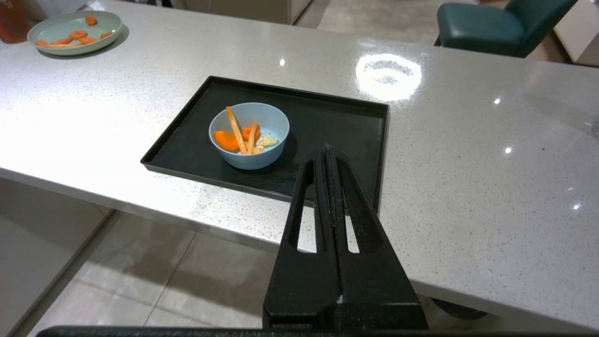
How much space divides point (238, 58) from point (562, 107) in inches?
25.13

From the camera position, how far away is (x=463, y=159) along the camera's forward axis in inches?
18.67

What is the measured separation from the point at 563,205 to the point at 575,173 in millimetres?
79

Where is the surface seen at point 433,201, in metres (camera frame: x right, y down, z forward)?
(0.184, 0.045, 0.422)

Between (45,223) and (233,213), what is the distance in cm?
100.6

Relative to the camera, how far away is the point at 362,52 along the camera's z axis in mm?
666

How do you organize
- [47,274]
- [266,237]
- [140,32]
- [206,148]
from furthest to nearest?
[47,274], [140,32], [206,148], [266,237]

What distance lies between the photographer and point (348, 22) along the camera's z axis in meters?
2.611

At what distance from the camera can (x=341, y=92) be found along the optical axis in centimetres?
56.9

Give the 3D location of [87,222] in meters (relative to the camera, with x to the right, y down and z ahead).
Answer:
(-0.853, 0.210, 1.194)

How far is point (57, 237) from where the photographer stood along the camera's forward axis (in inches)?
42.57

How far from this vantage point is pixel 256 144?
473mm

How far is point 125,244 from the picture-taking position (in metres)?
1.259

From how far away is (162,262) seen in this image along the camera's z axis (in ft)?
3.990

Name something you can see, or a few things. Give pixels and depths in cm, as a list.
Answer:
- bowl (249,135): 47.3 cm
- tray (186,145): 46.7 cm

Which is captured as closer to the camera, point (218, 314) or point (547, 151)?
point (547, 151)

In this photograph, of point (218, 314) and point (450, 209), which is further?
point (218, 314)

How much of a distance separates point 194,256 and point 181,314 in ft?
0.734
